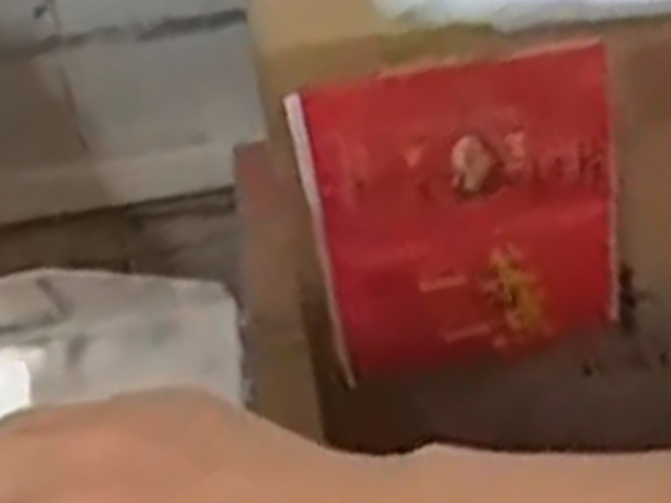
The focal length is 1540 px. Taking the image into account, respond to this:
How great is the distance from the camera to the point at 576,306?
68.5 cm

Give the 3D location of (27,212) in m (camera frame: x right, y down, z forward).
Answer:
(-0.216, -0.028, 1.109)

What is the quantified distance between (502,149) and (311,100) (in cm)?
8.0

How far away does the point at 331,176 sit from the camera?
1.998 ft

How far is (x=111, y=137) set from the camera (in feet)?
3.57

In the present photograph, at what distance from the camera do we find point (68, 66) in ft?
3.43

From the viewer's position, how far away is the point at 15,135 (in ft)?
3.53

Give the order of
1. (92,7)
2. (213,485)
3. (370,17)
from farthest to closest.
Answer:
1. (92,7)
2. (370,17)
3. (213,485)

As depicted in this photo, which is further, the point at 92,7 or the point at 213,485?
the point at 92,7

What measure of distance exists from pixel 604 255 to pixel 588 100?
9.1cm

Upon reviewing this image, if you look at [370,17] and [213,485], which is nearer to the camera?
[213,485]

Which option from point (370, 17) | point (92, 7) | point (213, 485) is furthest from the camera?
point (92, 7)

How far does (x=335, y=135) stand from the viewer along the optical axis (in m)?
0.60

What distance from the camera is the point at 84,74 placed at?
41.44 inches

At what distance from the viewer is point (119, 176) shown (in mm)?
1103

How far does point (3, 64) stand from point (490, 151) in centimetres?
51.8

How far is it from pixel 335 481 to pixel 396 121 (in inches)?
9.07

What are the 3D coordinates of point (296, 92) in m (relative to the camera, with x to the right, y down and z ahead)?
(-0.014, -0.061, 0.589)

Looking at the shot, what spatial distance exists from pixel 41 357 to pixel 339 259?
0.13 m

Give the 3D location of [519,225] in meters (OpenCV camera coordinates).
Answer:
(0.076, -0.011, 0.637)

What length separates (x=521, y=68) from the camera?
58.2 centimetres

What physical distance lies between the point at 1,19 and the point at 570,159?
0.51 meters
